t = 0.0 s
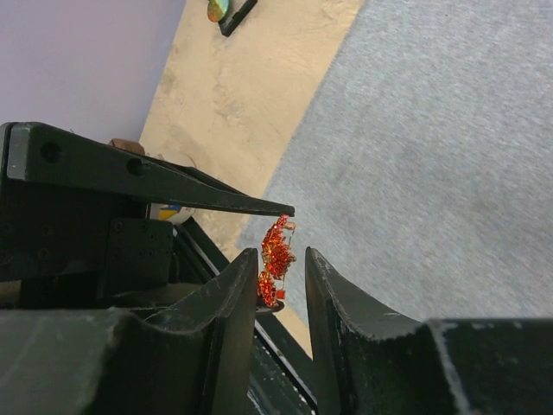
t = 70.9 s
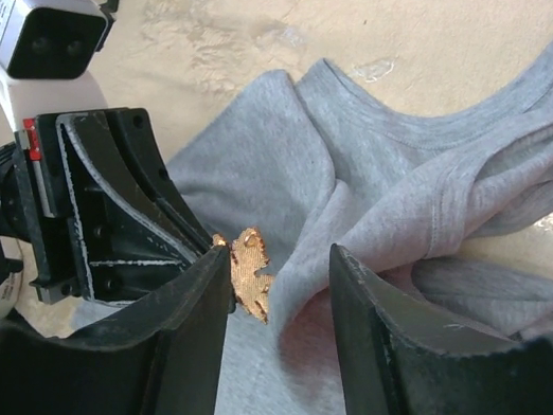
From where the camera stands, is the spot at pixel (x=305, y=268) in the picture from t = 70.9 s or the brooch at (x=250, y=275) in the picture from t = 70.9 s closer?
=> spot at pixel (x=305, y=268) in the picture from t = 70.9 s
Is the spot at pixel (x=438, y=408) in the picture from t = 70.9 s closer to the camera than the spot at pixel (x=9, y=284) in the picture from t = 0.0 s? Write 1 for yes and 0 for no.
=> 1
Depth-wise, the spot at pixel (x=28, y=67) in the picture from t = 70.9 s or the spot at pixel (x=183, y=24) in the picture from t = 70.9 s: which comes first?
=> spot at pixel (x=28, y=67) in the picture from t = 70.9 s
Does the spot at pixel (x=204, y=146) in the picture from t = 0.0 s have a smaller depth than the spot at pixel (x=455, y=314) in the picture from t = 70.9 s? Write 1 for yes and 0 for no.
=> 0
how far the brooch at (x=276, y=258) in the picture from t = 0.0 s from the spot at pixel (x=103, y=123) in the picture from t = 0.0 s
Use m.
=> 0.600
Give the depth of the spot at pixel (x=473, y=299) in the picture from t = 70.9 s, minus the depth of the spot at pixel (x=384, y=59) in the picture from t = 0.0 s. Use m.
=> -0.120
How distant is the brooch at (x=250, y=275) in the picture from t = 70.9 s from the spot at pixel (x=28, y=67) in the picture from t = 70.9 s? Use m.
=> 0.144
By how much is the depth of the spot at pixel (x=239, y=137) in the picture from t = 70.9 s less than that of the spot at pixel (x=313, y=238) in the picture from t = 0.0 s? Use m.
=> 0.064
